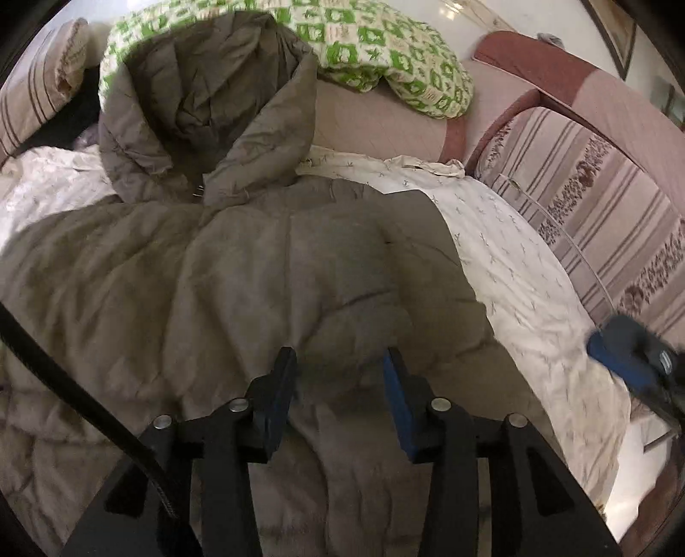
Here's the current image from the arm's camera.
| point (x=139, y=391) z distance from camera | 11 cm |
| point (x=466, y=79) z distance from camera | 42 cm |
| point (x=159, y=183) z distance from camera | 22 cm |
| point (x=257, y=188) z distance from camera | 27 cm |
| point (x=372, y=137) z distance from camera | 46 cm |
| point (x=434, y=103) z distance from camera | 39 cm |
